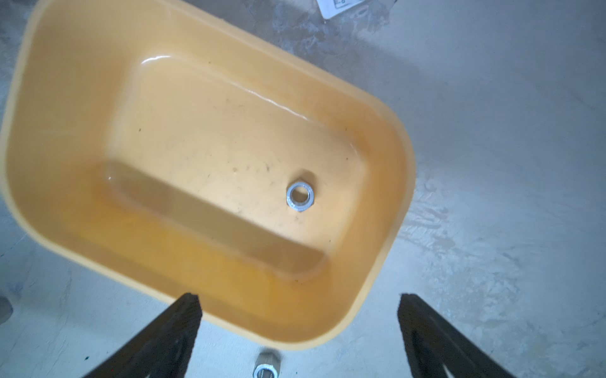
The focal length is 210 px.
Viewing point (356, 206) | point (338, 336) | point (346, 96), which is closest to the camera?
point (346, 96)

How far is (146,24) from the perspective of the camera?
0.15 metres

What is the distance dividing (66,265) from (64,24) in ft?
0.68

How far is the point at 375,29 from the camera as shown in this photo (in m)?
0.18

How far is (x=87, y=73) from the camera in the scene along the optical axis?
0.511 feet

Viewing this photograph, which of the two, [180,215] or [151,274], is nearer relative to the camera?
[151,274]

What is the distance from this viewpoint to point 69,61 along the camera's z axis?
14.3cm

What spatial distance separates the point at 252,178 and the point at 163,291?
0.332 feet

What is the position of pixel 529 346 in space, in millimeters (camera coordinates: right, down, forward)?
(230, 149, 213)

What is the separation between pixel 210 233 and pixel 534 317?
12.78 inches

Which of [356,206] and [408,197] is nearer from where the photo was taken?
[408,197]

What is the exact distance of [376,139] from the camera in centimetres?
15.5

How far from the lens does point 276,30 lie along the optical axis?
0.18 metres

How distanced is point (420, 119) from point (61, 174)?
0.29 metres

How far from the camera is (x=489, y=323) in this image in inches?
8.28

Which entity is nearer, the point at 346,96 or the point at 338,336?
the point at 346,96

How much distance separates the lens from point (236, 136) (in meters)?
0.19

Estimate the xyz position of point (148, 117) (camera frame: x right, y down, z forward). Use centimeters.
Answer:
(-13.5, -5.9, 19.0)

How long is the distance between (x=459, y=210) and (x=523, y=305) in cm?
11.3

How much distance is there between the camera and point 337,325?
14.2cm

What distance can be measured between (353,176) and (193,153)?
0.15m

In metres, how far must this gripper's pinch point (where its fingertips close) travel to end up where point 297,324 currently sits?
0.08

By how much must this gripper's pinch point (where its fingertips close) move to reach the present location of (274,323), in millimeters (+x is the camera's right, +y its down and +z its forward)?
(-19, 42, 60)

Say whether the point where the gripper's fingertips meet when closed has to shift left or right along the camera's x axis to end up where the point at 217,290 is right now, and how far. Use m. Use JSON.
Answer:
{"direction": "left", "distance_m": 0.062}

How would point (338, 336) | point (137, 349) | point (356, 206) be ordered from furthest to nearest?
point (338, 336) → point (356, 206) → point (137, 349)

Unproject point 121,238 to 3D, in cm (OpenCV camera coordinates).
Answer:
(-13.8, 3.7, 16.6)

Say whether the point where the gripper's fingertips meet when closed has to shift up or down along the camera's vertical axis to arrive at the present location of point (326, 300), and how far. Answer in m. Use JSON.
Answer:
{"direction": "down", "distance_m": 0.033}
